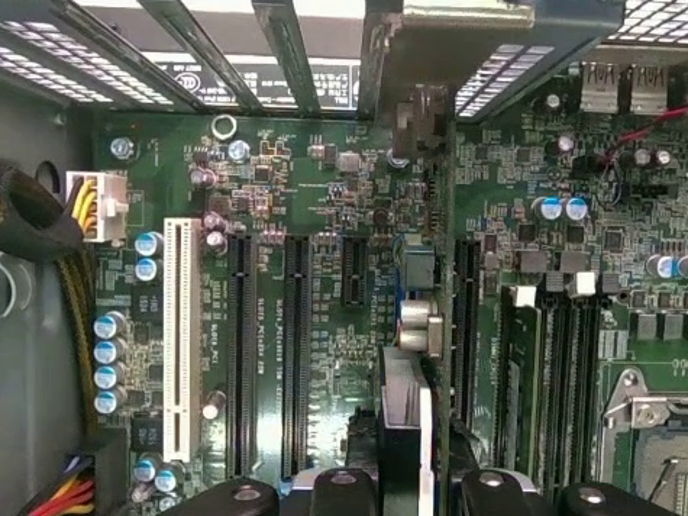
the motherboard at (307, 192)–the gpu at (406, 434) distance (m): 0.112
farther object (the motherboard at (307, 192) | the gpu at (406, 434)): motherboard
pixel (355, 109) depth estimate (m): 0.196
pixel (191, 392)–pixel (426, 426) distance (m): 0.110
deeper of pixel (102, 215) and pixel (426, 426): pixel (102, 215)
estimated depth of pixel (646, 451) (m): 0.214
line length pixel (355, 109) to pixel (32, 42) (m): 0.099
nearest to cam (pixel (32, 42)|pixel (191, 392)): pixel (32, 42)
